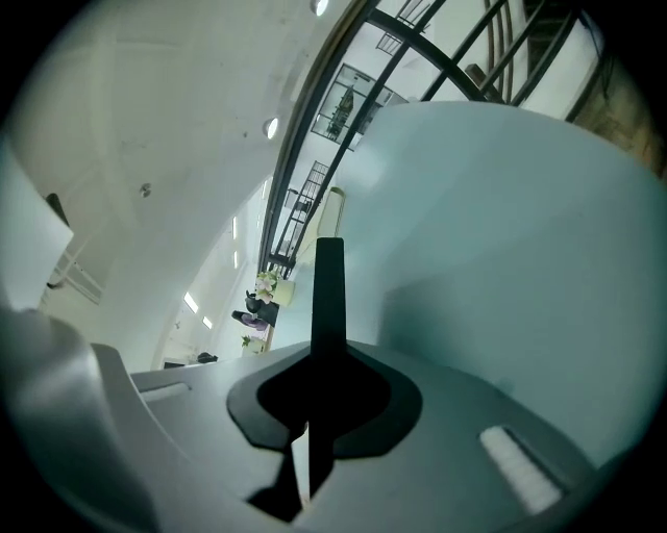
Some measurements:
In camera coordinates, the surface at <262, 126> has a depth of 3.49 m.
In camera coordinates, the surface at <313, 159> has a depth of 5.54 m.
In camera coordinates, the surface at <239, 324> has a depth of 5.24 m.
